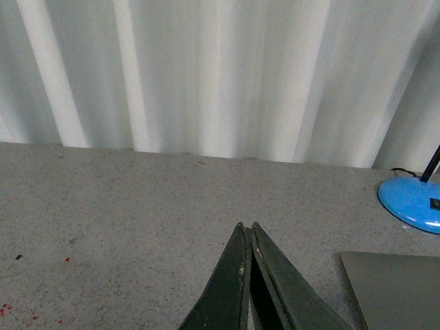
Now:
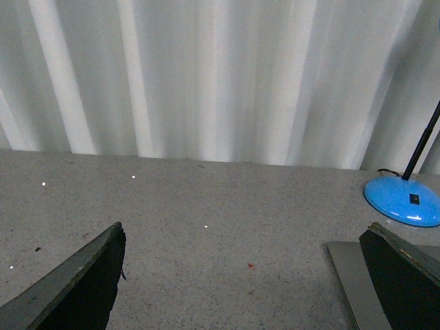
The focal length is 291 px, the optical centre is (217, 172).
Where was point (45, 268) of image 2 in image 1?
[25, 280]
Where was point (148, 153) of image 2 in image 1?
[145, 147]
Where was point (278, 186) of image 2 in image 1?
[284, 186]
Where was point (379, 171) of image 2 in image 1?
[393, 171]
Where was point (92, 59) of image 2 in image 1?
[82, 43]
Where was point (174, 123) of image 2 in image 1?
[172, 115]
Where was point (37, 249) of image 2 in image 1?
[18, 257]
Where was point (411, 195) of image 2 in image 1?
[431, 199]
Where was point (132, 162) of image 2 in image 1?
[126, 157]
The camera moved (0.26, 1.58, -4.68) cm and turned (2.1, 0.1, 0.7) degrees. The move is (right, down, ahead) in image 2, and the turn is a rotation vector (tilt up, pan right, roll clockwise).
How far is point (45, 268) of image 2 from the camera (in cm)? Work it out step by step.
In image 1: (25, 280)
Lens distortion: small
Without the rotation = (25, 280) rotated by (-2.1, -0.1, -0.7) degrees = (23, 295)
Parallax in y = 295 - 268 = 27 px
Pixels from centre = 295 - 172 = 123 px
Depth = (focal length * move down - pixels from centre * move ahead) / parallax = (291 * 1.58 - 123 * (-4.68)) / 27 = (459.78 - (-575.64)) / 27 = 1035.42 / 27 = 38.3 cm
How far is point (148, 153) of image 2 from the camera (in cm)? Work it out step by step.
In image 1: (145, 147)
Lens distortion: small
Without the rotation = (145, 147) rotated by (-2.1, -0.1, -0.7) degrees = (144, 159)
Parallax in y = 159 - 153 = 6 px, too small to triangulate
Depth by eye ≈ 64.8 cm
